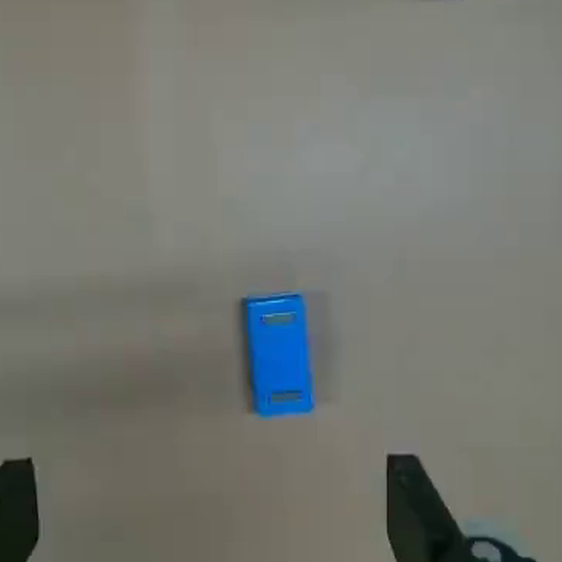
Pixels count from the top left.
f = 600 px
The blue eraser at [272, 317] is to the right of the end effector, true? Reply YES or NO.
YES
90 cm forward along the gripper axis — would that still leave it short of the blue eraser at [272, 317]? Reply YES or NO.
NO
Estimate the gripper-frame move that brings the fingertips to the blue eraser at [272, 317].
right: 2.8 cm; down: 4.8 cm; forward: 37.6 cm
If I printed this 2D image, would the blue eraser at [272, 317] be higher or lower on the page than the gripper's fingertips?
higher
